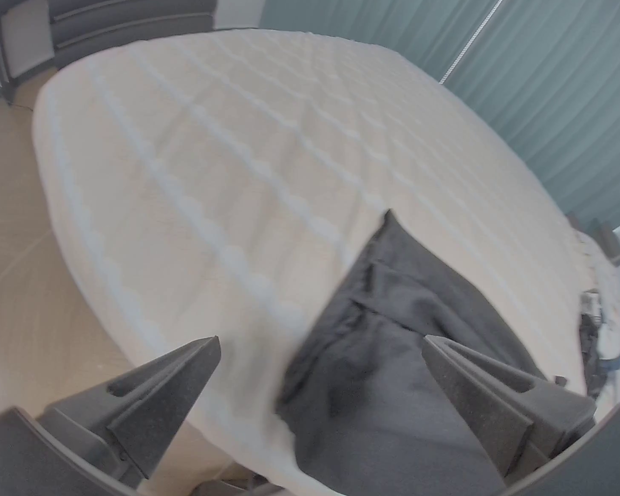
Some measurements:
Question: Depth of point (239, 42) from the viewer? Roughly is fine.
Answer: About 0.33m

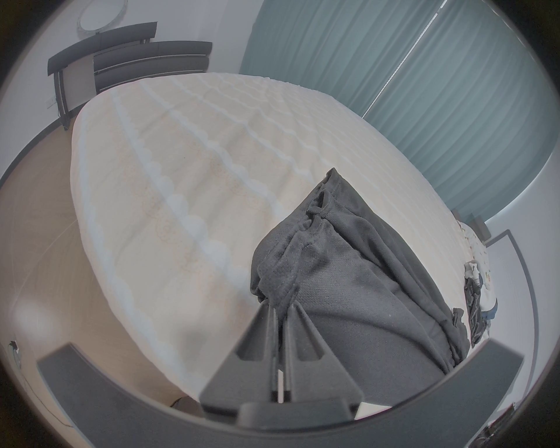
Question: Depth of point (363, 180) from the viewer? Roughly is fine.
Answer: About 0.27m

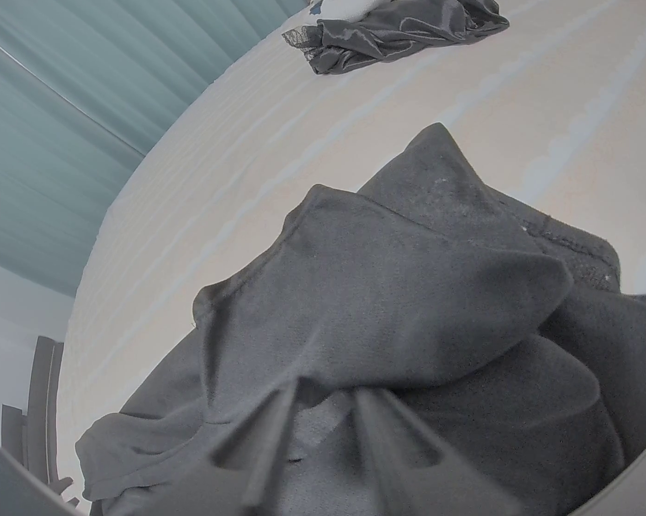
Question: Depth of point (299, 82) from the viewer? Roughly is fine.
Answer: About 0.30m

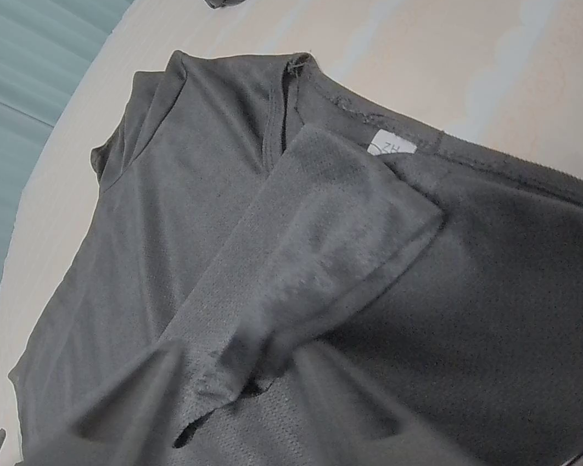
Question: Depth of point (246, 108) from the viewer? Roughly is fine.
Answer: About 0.17m

